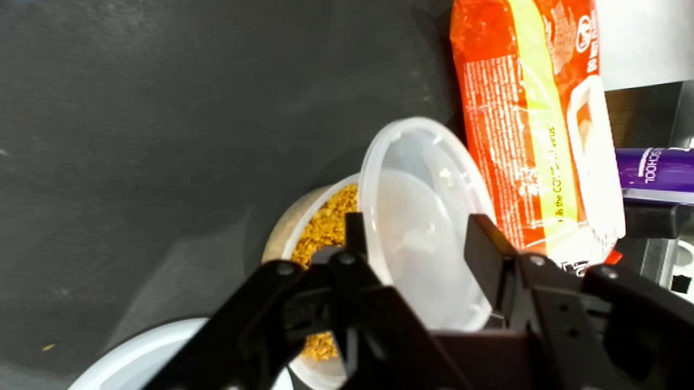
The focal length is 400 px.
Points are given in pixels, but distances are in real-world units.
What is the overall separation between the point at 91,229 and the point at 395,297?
0.14 metres

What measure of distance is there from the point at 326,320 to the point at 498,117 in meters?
0.20

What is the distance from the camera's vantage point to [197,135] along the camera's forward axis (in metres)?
0.19

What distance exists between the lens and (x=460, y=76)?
26.5 cm

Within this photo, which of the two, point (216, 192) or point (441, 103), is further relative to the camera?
point (441, 103)

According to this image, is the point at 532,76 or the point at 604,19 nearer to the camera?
the point at 532,76

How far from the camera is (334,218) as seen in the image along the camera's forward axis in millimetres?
222

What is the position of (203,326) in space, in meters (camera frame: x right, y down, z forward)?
(-0.034, 0.031, 0.093)

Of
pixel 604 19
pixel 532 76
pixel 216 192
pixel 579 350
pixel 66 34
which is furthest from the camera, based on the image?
pixel 604 19

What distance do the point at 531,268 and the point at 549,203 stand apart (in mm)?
182

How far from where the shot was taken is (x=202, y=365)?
0.08 meters

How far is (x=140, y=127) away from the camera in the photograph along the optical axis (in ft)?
0.56

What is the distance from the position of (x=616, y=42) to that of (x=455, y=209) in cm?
33.6

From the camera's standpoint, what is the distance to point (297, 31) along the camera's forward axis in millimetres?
209

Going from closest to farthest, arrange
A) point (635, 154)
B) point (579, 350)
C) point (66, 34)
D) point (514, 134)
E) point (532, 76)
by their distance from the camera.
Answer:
point (579, 350) < point (66, 34) < point (532, 76) < point (514, 134) < point (635, 154)

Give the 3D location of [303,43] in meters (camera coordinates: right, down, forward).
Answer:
(-0.023, -0.081, 0.212)

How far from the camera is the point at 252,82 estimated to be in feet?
0.65

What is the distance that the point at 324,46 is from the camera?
21.9 centimetres

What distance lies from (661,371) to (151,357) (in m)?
0.19

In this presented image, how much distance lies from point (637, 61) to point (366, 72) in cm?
33.7

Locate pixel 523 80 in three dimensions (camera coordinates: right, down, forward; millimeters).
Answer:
(108, -70, 244)

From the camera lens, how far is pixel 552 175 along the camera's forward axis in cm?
26.9
